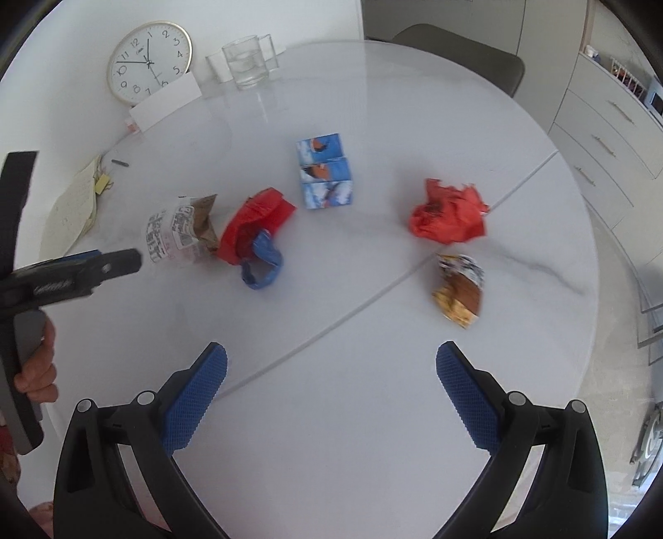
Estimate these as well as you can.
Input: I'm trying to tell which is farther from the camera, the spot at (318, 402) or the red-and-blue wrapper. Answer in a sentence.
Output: Looking at the spot at (318, 402) and the red-and-blue wrapper, the one further back is the red-and-blue wrapper.
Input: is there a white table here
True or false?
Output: True
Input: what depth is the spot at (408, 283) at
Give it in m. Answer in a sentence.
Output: The range from the camera to the spot at (408, 283) is 0.225 meters.
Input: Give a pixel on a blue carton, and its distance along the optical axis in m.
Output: (325, 172), 0.240 meters
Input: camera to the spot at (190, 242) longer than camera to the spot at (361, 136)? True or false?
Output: False
